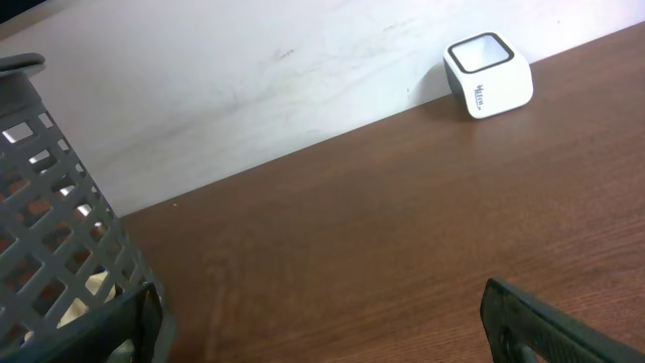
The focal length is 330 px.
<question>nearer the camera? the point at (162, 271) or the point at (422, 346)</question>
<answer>The point at (422, 346).</answer>
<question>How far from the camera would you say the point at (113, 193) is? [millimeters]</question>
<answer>681 millimeters.</answer>
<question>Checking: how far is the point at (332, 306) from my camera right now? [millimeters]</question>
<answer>307 millimeters.</answer>
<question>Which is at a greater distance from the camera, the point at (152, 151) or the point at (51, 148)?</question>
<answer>The point at (152, 151).</answer>
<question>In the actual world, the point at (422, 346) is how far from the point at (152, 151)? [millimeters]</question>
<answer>595 millimeters.</answer>
